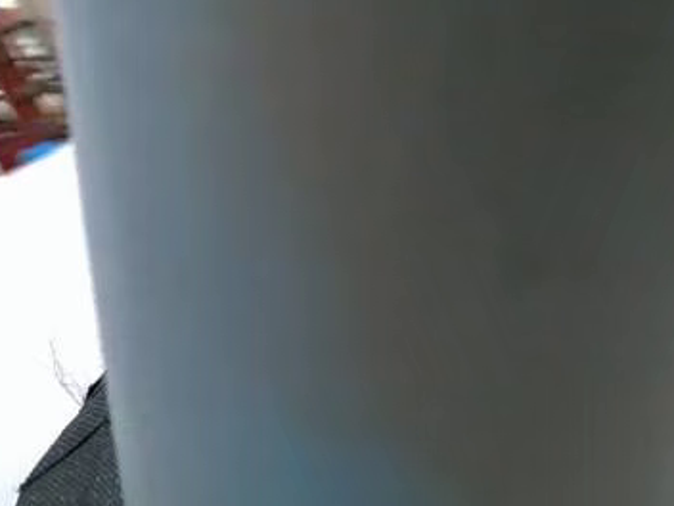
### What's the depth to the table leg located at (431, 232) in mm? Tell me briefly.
Measured from the camera, the table leg located at (431, 232) is 42 mm away.

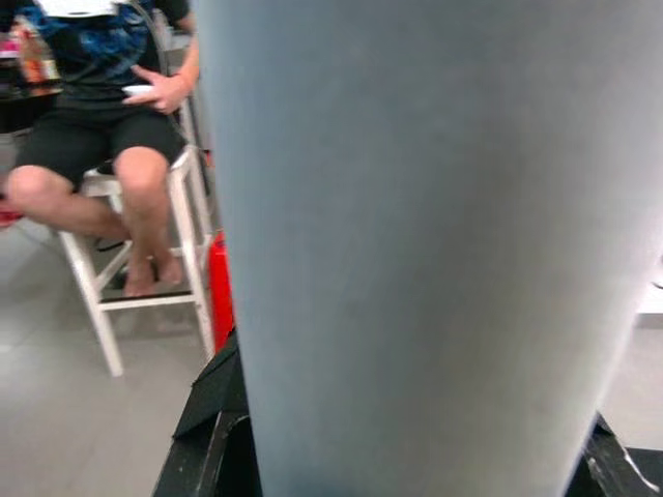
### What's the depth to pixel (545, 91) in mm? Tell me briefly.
Measured from the camera, pixel (545, 91) is 45 mm away.

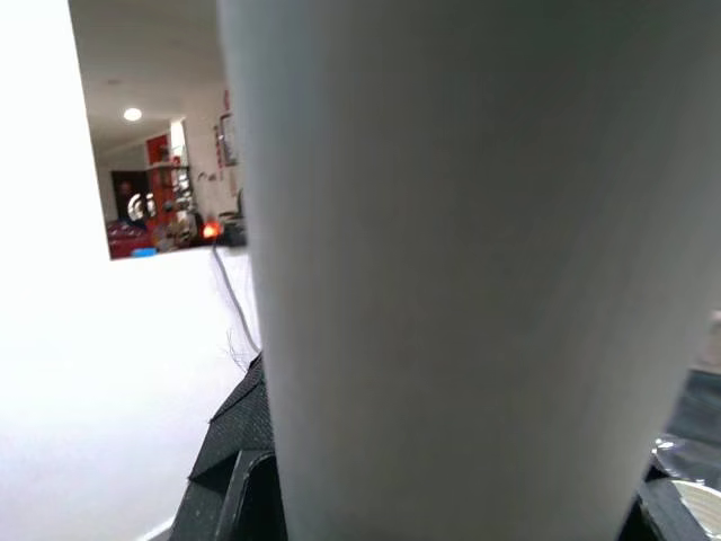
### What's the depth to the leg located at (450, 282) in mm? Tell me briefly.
Measured from the camera, the leg located at (450, 282) is 46 mm away.

